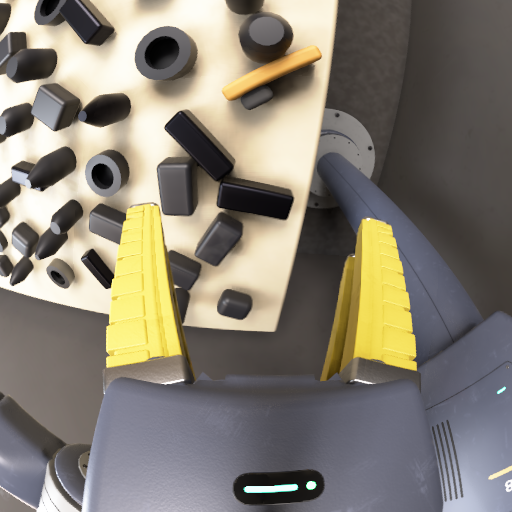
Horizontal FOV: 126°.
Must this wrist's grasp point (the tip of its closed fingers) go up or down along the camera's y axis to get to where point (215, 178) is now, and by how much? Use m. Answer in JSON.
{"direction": "up", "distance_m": 0.119}

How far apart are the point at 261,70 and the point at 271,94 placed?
0.043 meters

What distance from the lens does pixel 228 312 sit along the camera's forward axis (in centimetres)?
59.3

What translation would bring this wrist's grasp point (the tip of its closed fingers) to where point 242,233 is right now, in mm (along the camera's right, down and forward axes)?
(-30, -32, 311)

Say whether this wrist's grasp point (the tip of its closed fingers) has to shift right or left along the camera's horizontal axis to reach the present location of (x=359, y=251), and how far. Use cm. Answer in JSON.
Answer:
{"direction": "right", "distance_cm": 5.0}

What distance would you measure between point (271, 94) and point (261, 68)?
1.80 inches

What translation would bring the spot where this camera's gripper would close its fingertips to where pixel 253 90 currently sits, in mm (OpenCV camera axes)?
(-7, -235, 141)

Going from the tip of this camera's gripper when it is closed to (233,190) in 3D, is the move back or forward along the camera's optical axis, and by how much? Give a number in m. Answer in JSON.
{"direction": "forward", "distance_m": 0.248}

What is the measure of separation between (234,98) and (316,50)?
0.143 m

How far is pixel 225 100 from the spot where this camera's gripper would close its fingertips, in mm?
315

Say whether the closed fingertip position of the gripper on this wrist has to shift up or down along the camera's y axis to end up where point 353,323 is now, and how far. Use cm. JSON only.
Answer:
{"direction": "down", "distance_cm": 3.8}

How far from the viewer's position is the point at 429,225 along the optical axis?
29.42 inches

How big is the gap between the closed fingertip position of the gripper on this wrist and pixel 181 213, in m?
0.304

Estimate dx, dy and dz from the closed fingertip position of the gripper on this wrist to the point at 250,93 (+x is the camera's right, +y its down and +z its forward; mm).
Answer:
(-11, -230, 143)

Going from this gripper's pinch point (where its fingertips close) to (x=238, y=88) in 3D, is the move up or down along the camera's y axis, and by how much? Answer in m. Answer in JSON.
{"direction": "up", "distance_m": 0.227}

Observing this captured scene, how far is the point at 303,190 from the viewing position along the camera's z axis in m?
0.439

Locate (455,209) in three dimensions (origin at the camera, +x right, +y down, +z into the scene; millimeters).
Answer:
(706, -165, 598)

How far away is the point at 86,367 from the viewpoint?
73.8 cm

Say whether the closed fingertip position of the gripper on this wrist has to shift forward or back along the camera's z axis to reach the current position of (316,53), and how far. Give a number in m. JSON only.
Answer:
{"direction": "forward", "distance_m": 0.087}

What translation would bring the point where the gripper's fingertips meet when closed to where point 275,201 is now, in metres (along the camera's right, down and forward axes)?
(0.032, -0.085, 0.261)
